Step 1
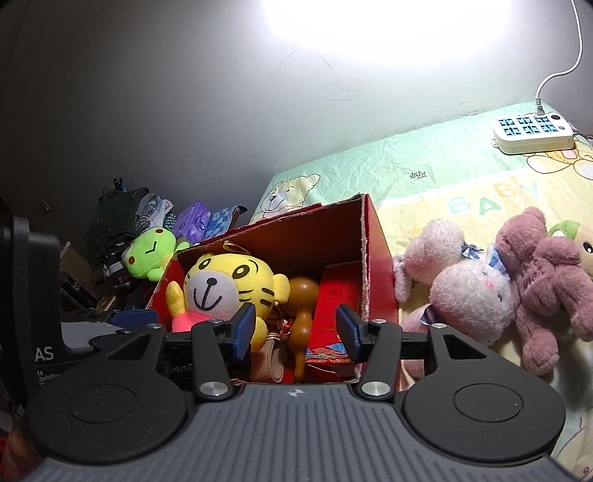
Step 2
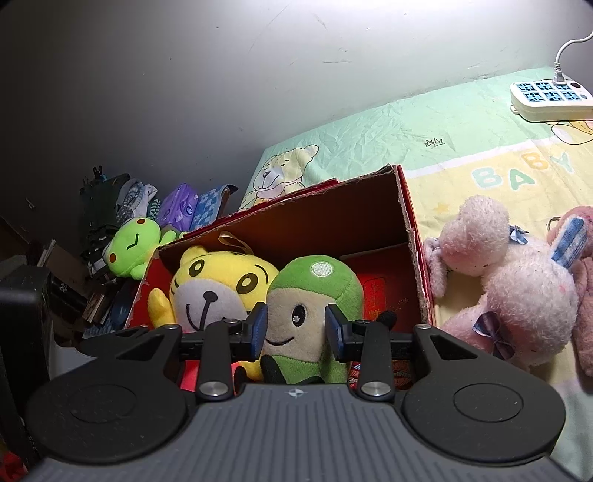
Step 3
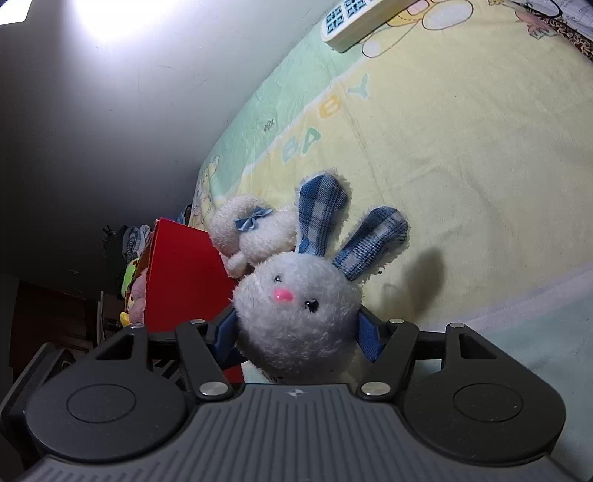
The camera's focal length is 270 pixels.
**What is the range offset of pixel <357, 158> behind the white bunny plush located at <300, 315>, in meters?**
Pixel <357, 158> sits 0.14 meters further back.

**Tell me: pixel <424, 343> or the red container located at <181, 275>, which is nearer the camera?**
Pixel <424, 343>, it seems.

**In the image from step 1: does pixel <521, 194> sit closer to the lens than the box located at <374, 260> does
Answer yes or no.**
no

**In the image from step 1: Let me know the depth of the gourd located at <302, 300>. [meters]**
Its depth is about 0.32 meters.

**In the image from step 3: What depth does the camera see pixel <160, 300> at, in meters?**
0.27 meters or so.

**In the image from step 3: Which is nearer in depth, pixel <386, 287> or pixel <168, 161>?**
Should be pixel <386, 287>.

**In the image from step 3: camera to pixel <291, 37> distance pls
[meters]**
The depth is 0.46 meters.

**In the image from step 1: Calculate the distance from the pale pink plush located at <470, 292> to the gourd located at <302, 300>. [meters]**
Looks like 0.19 meters.

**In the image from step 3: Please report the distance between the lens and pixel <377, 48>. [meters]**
It's roughly 0.26 meters from the lens.

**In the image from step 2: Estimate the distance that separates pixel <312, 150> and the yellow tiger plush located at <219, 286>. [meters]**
The distance is about 0.39 meters.

